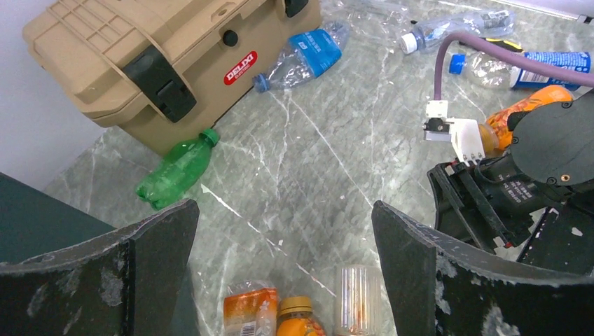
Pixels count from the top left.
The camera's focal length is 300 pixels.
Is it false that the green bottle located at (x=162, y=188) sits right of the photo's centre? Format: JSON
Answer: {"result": "yes"}
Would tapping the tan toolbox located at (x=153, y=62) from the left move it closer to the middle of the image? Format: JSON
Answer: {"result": "yes"}
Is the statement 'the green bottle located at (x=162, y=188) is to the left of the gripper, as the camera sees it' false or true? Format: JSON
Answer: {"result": "true"}
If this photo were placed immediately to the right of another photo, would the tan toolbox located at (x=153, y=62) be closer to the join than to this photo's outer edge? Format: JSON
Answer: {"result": "yes"}
